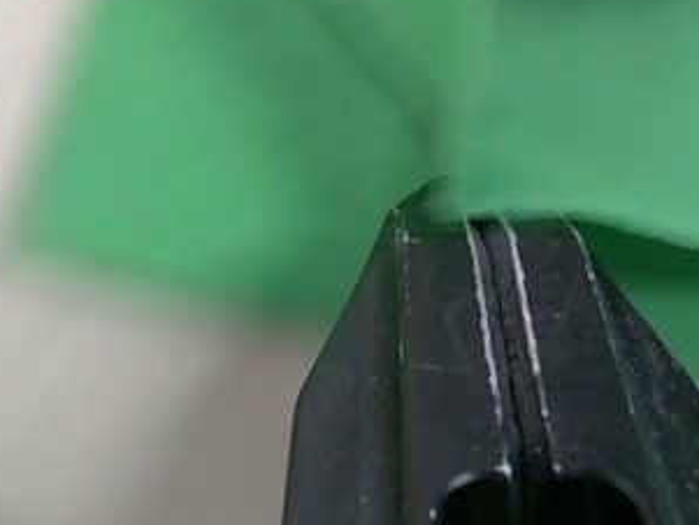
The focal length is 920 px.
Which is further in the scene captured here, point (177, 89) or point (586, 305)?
point (177, 89)

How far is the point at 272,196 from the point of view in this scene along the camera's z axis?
4.07 inches

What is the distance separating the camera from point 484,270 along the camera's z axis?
0.07 metres

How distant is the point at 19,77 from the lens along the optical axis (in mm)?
110

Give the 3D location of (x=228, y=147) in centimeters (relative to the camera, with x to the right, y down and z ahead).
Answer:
(-1.4, -1.3, 10.6)

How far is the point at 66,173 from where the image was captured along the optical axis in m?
0.11

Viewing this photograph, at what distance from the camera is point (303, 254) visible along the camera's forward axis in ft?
0.33

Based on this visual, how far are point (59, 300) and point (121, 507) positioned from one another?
0.90 inches

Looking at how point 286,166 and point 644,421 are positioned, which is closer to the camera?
point 644,421

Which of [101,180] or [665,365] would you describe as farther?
[101,180]

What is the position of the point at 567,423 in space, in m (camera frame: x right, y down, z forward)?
(0.015, 0.011, 0.062)

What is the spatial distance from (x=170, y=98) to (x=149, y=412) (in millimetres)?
36

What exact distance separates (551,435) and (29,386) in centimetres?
6.1

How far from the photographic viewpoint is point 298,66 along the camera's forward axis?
0.11m

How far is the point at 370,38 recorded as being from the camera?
0.363 ft

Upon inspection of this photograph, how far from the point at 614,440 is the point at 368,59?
0.06 metres

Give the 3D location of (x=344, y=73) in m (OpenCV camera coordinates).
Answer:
(-0.001, -0.023, 0.109)

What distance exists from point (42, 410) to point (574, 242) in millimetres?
59

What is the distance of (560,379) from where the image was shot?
0.07 m

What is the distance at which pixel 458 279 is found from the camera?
71 mm
